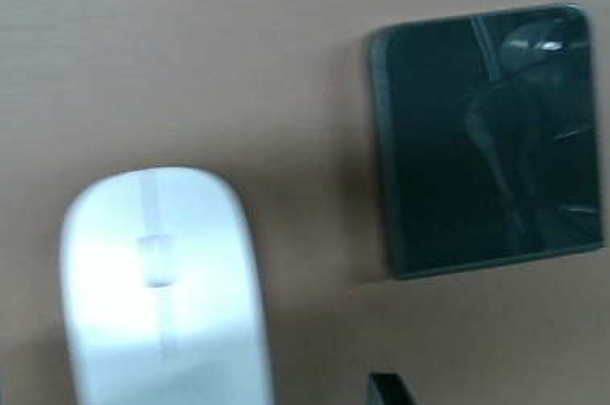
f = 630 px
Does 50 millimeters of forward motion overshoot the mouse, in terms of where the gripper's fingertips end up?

yes

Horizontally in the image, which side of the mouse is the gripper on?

right

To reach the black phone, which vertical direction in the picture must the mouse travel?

up

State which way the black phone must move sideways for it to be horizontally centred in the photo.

left

